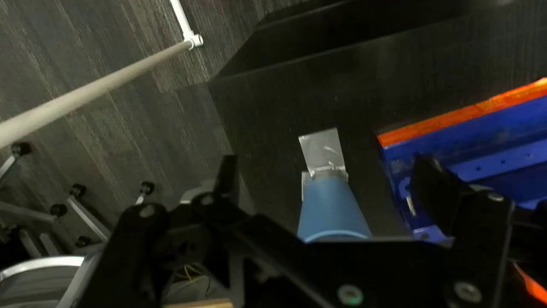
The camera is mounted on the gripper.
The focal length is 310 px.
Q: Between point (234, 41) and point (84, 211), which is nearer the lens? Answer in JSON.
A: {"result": "point (234, 41)"}
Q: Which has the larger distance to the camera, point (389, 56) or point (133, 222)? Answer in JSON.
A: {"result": "point (389, 56)"}
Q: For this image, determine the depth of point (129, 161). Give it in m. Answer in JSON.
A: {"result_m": 1.60}
